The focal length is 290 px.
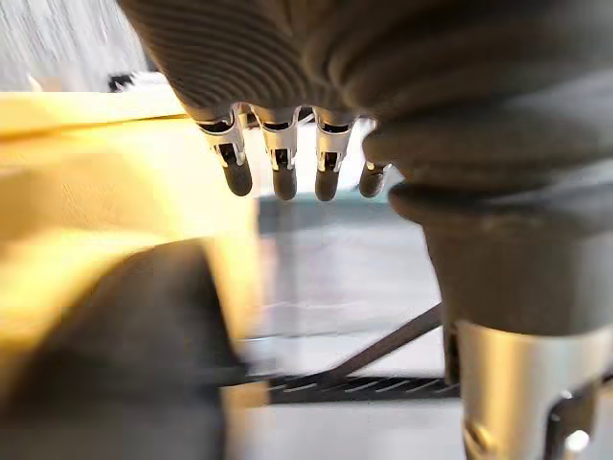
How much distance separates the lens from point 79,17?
2.954 ft

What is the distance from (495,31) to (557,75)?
0.011m

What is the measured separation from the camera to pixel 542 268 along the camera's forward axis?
0.046 meters

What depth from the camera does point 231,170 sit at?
0.143m

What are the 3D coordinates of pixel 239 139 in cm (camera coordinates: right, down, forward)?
(-3.3, -4.5, 12.8)

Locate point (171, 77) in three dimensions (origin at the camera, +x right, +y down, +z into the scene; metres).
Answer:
(-0.038, -0.043, 0.076)

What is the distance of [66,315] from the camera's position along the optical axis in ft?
0.229

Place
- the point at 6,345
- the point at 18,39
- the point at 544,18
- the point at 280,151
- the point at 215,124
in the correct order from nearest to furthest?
the point at 544,18, the point at 6,345, the point at 215,124, the point at 280,151, the point at 18,39

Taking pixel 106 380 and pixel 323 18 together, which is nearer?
pixel 323 18

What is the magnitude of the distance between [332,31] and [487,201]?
0.128 feet

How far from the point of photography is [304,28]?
5.4cm

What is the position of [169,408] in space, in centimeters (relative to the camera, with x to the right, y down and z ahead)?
(-5.2, 6.0, 10.3)

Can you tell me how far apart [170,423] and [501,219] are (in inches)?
4.68

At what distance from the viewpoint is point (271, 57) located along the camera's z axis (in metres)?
0.066

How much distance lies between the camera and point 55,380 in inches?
3.05

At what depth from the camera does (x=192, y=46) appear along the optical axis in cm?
6.5

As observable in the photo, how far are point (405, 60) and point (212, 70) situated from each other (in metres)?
0.050

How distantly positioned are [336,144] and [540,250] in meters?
0.109

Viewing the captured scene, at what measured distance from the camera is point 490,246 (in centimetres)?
4.9

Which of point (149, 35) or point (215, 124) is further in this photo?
point (215, 124)

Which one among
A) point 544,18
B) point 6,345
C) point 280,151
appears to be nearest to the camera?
point 544,18

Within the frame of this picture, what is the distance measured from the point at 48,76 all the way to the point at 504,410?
46.37 inches

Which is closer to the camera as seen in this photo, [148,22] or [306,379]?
[148,22]
